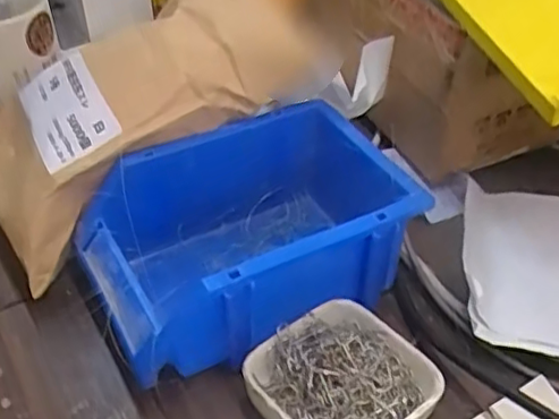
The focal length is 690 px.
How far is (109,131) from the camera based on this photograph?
0.41 metres

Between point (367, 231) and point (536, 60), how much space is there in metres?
0.13

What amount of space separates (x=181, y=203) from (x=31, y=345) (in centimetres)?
12.6

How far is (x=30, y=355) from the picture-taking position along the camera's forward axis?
0.39m

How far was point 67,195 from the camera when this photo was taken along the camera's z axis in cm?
40.6

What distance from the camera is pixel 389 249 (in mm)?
387

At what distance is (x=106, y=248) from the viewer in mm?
401

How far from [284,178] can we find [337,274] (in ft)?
0.37

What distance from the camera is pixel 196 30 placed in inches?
17.56

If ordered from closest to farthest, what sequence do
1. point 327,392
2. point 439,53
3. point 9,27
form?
point 327,392 < point 439,53 < point 9,27

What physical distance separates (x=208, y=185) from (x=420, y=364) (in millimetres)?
172

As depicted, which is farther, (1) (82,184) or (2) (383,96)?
(2) (383,96)

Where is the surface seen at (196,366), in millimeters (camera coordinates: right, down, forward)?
(-46, 87, 378)

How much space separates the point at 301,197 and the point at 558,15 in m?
0.20

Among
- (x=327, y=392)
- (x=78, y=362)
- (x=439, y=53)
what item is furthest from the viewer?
(x=439, y=53)

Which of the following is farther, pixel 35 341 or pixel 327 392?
pixel 35 341

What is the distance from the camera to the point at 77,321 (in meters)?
0.41

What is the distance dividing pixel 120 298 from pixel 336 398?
0.13 metres

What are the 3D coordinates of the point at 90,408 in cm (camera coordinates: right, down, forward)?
(-10.3, 10.9, 36.8)

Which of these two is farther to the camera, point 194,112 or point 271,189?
point 271,189

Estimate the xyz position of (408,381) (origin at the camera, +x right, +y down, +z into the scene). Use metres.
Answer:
(0.067, 0.089, 0.355)

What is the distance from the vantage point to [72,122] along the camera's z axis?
1.340 ft

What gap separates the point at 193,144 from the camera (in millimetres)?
422
